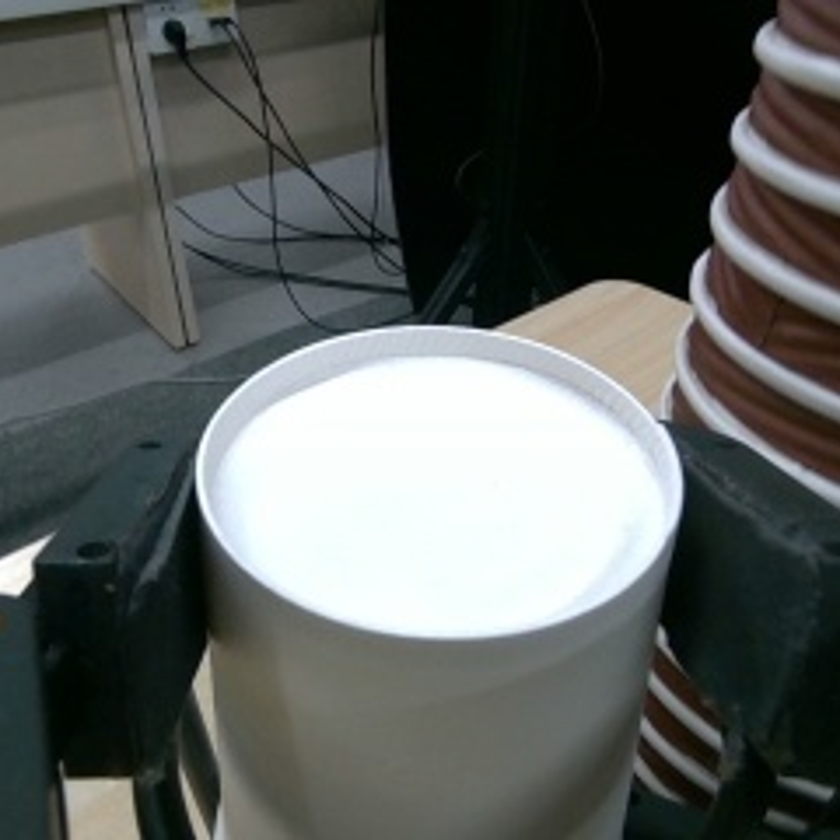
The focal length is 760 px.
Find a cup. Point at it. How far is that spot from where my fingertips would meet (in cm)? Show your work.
Where the fingertips would meet: pixel (431, 471), depth ≈ 11.4 cm
Cup: pixel (442, 474), depth ≈ 9.0 cm
Ahead = object depth - fingertip depth = 9.0 - 11.4 = -2.4 cm
Right of the fingertips ≈ -0.1 cm
Down from the fingertips ≈ -0.1 cm
Distance = √(ahead² + right² + down²) = √((-2.4)² + (-0.1)² + (-0.1)²) = 2.4 cm
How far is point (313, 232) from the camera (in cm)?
200.7
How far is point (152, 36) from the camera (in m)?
1.272
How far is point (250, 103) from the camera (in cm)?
143.4
